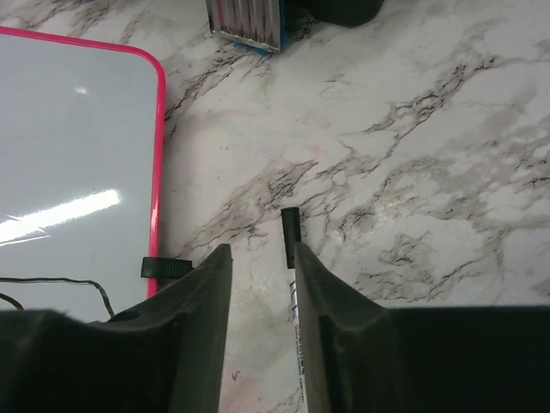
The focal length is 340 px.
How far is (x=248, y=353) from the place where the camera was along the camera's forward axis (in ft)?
0.729

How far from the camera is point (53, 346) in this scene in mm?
32

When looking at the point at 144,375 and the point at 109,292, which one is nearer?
the point at 144,375

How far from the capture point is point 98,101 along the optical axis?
0.770ft

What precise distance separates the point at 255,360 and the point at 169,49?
26.4cm

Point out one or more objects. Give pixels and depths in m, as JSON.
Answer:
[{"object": "small black clip", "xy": [163, 268], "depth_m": 0.215}, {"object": "marker", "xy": [292, 231], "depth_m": 0.227}]

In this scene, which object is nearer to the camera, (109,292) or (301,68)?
(109,292)

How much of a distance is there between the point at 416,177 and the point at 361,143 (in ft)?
0.145

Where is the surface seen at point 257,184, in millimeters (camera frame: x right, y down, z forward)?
(-15, -17, 248)

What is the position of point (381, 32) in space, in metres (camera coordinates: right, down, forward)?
(0.079, -0.133, 0.254)

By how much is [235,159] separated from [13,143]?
0.470 feet

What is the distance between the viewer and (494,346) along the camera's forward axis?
0.035m

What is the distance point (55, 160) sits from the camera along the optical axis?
217mm

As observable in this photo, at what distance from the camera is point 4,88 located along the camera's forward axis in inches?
8.62

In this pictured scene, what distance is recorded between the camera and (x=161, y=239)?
25.5 cm

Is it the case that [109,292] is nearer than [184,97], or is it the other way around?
[109,292]

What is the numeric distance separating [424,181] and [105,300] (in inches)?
8.55

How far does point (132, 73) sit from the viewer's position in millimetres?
247
